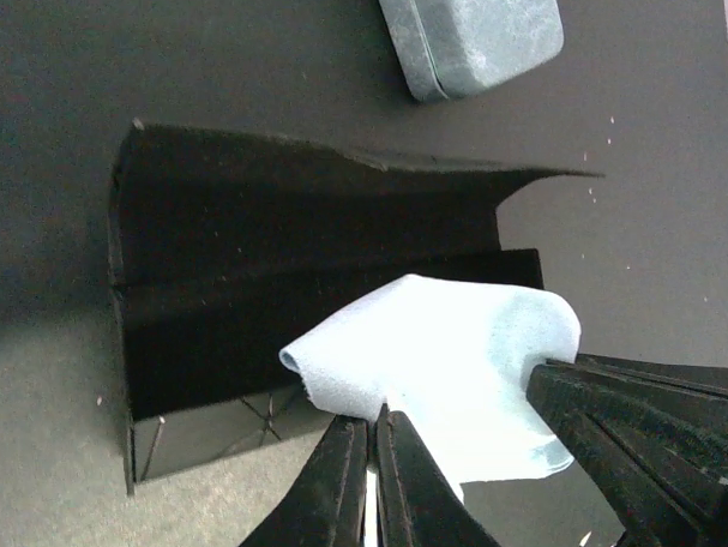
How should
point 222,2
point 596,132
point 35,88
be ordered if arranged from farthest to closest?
point 596,132
point 222,2
point 35,88

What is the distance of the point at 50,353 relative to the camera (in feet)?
0.41

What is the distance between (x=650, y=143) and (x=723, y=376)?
0.25 m

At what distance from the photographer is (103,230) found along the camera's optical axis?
0.433ft

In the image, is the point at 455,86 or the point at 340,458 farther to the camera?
the point at 455,86

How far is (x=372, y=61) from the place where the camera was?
0.596ft

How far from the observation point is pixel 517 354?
147 millimetres

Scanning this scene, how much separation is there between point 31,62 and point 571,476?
0.31 meters

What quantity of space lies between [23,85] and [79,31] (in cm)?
2.1

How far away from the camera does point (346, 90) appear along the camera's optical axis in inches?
6.90

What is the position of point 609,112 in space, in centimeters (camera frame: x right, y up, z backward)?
(15.1, 9.9, -28.5)

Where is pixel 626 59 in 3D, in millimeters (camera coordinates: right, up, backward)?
(167, 136, -294)

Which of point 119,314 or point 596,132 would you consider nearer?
point 119,314

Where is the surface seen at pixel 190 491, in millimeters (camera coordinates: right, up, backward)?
(-55, -69, -149)

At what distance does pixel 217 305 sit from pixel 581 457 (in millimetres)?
119

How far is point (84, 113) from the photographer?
12.8 cm

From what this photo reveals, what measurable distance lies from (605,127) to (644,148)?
5.3 centimetres

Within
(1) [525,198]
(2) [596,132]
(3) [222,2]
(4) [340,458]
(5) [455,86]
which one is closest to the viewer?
(4) [340,458]

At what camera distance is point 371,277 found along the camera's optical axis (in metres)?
0.18

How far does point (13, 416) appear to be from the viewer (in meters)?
0.12

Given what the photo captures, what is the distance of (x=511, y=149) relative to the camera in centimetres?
23.2

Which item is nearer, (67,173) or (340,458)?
(340,458)
